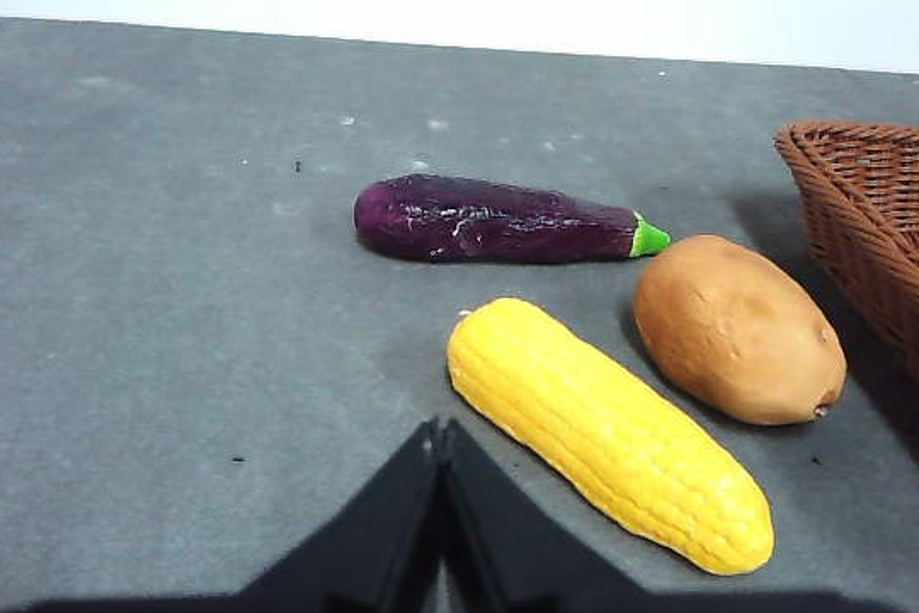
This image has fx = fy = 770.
**What forward advance puts the fingertips level with the basket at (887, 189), in inches?**
12.7

**What forward advance puts the fingertips level with the eggplant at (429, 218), in inches?**
10.0

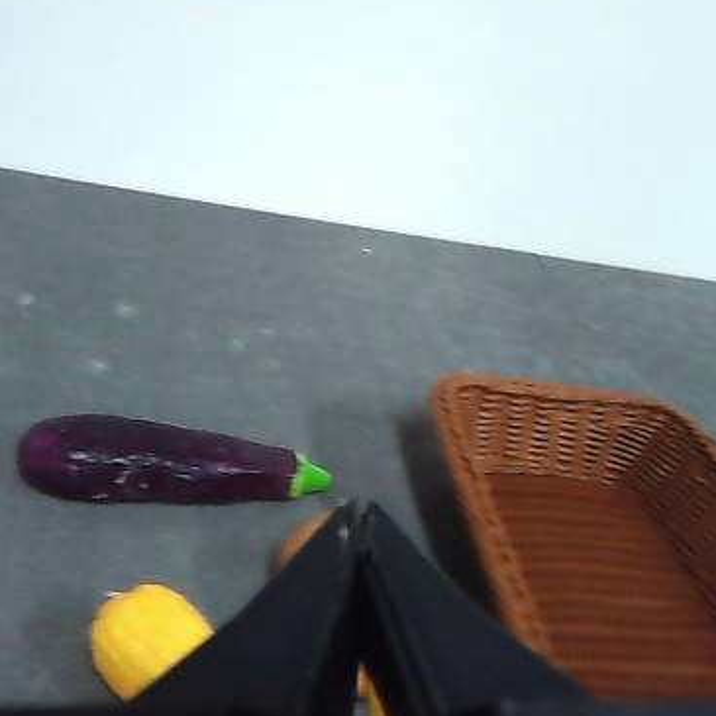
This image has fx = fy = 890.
**What forward advance puts the fingertips level with the eggplant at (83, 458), in inches?**
11.3

